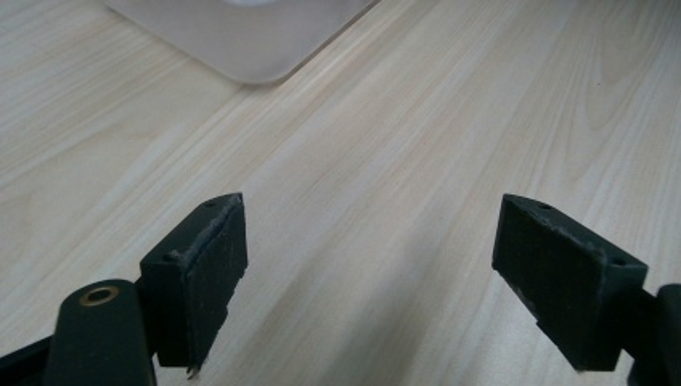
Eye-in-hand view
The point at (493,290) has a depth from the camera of 0.13 meters.
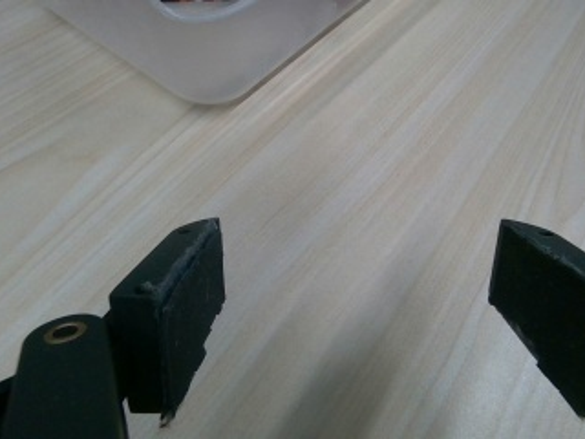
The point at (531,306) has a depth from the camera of 0.08 meters.
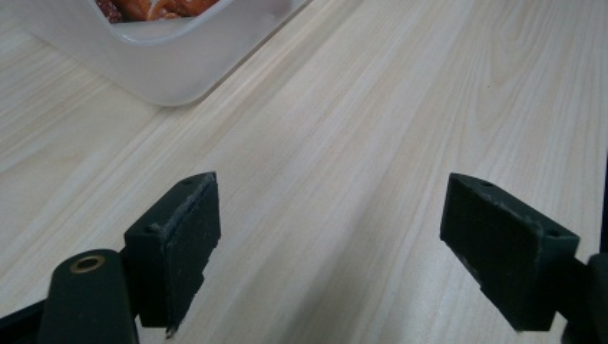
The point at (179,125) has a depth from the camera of 0.17 meters.
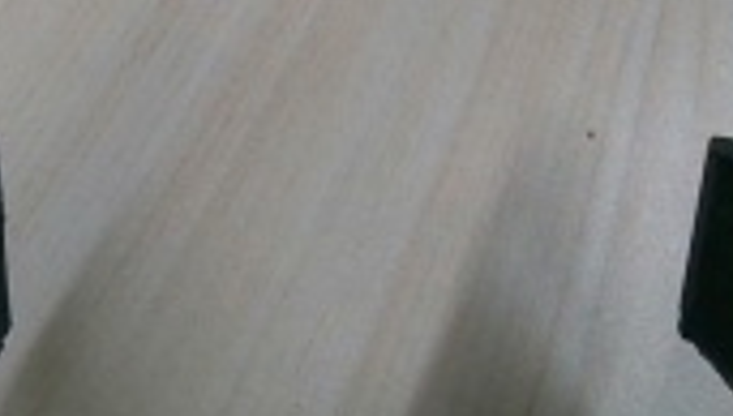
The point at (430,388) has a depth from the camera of 0.12 meters.
